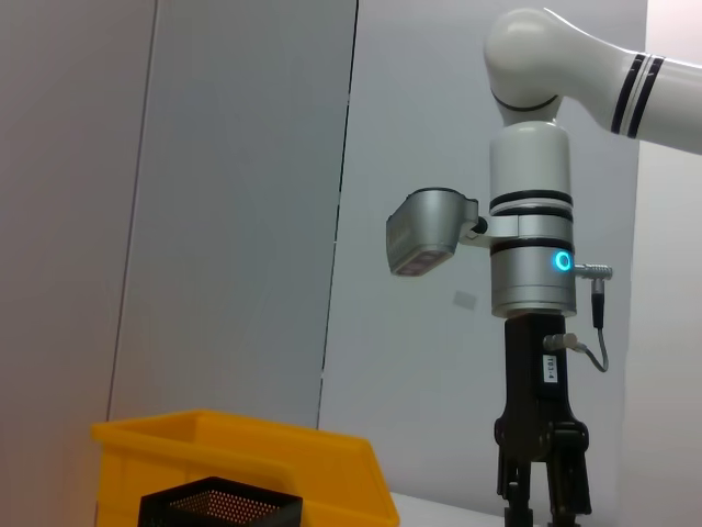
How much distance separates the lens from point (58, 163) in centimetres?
54.8

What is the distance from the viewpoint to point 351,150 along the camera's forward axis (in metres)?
0.982

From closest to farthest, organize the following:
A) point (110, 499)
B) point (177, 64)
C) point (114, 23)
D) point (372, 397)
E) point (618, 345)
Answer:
1. point (110, 499)
2. point (114, 23)
3. point (177, 64)
4. point (618, 345)
5. point (372, 397)

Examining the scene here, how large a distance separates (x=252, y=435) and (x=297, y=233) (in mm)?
336

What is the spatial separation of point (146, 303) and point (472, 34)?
23.29 inches

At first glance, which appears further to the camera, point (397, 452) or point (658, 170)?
point (658, 170)

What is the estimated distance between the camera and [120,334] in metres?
0.612

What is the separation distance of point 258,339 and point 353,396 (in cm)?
20.1

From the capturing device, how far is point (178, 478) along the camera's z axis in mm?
498

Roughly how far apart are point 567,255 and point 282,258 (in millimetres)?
426

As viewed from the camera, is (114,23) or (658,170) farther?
(658,170)

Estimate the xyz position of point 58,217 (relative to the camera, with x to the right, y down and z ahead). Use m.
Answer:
(-0.231, -0.040, 0.548)

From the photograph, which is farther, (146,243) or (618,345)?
(618,345)

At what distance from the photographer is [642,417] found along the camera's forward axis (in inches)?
68.61

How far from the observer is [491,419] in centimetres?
86.7

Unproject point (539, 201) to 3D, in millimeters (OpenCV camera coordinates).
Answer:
(145, -49, 498)

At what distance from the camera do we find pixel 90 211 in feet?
1.893

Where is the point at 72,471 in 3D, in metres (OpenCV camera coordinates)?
(-0.229, 0.174, 0.572)

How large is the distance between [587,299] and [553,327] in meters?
0.378

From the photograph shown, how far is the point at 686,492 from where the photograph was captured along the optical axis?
170.4 cm

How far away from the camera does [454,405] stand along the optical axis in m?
0.889

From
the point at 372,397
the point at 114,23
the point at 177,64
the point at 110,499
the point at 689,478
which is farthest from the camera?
the point at 689,478

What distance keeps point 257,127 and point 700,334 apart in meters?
1.437
